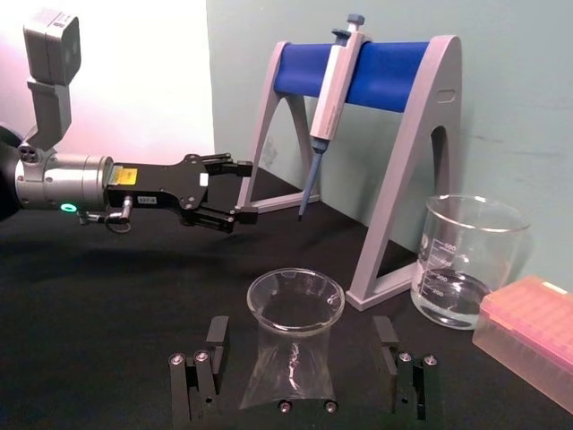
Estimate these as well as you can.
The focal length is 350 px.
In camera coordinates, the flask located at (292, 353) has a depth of 15.2 cm.
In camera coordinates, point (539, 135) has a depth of 34.3 cm.
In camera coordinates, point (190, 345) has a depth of 32.5 cm.
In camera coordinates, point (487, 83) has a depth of 37.5 cm.
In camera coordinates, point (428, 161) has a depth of 45.3 cm.
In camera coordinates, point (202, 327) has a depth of 34.7 cm.
